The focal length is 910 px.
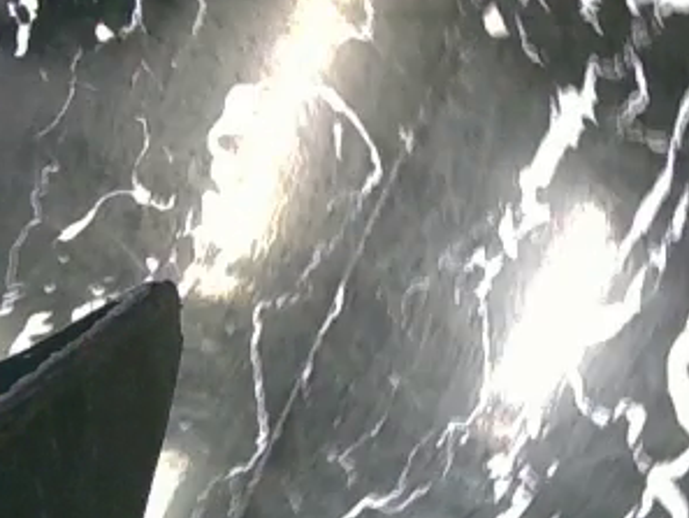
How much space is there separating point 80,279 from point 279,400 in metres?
0.087

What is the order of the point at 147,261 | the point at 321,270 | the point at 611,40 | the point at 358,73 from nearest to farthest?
the point at 611,40 < the point at 358,73 < the point at 321,270 < the point at 147,261

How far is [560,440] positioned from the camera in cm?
30.8

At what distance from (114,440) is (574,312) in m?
0.197

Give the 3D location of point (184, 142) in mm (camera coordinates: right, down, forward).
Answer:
(-55, -41, 321)

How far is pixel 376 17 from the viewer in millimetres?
285

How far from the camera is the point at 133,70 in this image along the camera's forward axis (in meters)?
0.319

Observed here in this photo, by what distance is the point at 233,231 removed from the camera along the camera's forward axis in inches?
12.79

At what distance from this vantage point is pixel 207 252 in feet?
1.084

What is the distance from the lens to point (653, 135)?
268 mm

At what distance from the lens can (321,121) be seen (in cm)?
30.2

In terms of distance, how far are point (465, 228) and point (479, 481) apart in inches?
3.62

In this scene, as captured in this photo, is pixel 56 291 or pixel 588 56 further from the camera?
pixel 56 291

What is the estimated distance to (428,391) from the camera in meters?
0.319

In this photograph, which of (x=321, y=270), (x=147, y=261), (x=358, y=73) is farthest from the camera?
(x=147, y=261)

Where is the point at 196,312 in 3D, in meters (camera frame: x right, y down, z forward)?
(-0.053, 0.019, 0.340)

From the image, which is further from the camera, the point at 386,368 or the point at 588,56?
the point at 386,368

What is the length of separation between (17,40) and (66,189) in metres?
0.055

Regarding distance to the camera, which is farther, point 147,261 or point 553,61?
point 147,261

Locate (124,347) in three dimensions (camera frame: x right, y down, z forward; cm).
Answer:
(-3.0, 1.2, 12.9)

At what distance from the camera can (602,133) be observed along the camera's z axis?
0.273 meters

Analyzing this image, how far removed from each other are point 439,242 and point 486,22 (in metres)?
0.074

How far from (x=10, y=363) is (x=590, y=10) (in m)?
0.206
